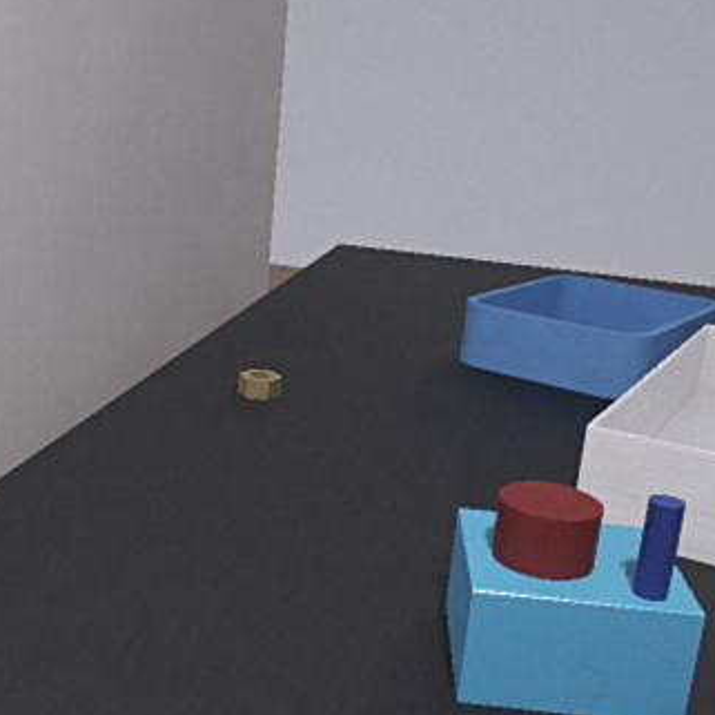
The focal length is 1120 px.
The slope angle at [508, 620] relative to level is 90°.
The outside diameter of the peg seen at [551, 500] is 3.9 cm.
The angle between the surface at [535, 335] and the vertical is 0°.
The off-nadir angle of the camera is 76°.
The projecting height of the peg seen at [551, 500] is 2.4 cm.
